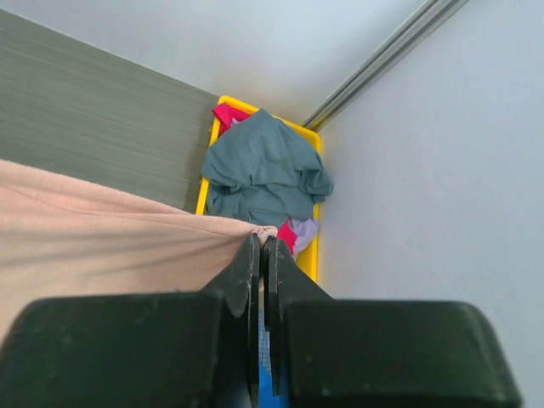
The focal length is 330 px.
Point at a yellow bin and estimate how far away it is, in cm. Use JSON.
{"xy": [310, 246], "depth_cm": 65.6}
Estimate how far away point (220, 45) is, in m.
0.62
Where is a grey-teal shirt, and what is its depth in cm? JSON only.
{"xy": [263, 170], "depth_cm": 60.6}
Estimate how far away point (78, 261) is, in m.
0.17
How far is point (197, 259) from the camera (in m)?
0.17
